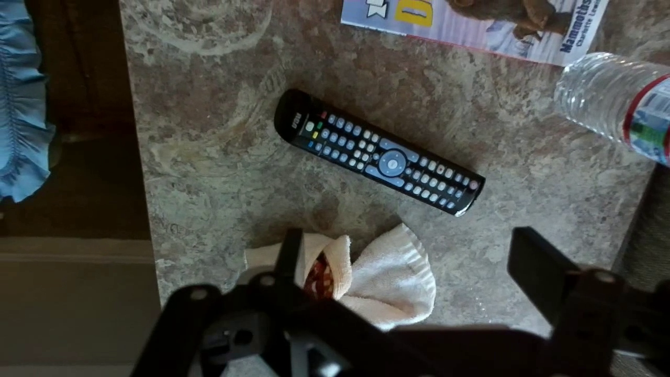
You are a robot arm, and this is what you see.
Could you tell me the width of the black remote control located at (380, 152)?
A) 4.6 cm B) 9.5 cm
A
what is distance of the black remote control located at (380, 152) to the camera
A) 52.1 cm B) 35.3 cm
B
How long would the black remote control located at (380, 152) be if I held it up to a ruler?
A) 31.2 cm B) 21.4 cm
B
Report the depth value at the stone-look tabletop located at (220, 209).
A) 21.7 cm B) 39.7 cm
B
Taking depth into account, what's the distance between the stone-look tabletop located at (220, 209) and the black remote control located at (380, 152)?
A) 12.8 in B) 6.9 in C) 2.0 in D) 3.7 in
B
